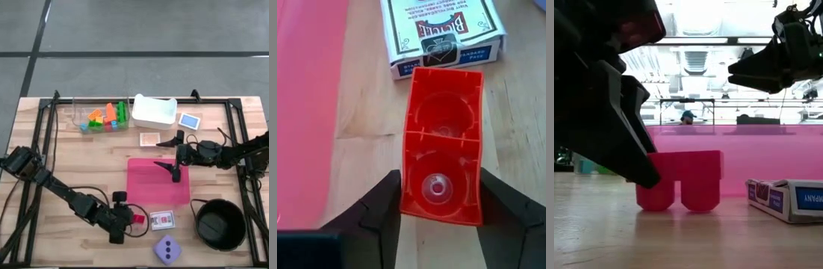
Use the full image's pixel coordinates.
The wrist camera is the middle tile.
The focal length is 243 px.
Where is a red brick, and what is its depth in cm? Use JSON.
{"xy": [443, 152], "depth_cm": 9.3}
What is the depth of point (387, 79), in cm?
15.4
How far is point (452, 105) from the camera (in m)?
0.10
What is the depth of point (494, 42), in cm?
13.7
